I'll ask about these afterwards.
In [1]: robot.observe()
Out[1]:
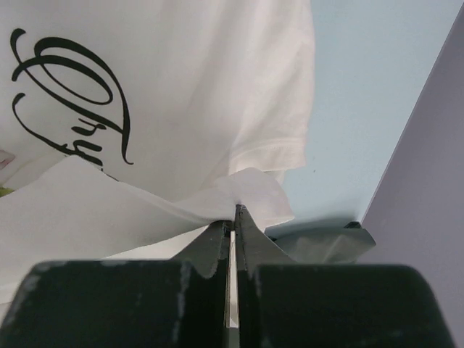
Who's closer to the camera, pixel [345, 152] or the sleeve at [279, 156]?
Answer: sleeve at [279, 156]
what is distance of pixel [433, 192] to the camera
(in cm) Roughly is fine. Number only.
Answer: 41
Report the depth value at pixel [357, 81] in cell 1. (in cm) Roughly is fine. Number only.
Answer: 28
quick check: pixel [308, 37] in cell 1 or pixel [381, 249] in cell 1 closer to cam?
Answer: pixel [308, 37] in cell 1
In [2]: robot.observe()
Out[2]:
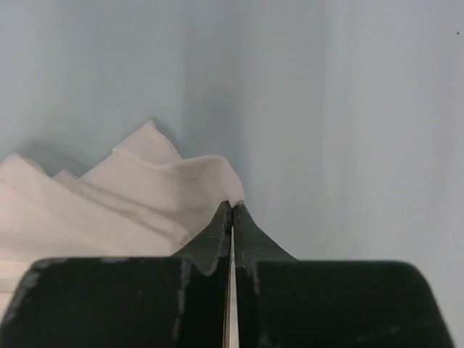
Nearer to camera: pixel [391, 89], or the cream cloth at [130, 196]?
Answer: cream cloth at [130, 196]
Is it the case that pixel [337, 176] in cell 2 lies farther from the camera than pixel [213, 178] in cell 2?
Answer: yes
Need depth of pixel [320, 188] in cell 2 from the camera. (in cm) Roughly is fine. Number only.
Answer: 17
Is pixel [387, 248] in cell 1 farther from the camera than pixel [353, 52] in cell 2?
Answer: yes
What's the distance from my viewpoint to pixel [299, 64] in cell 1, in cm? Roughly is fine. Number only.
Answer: 22
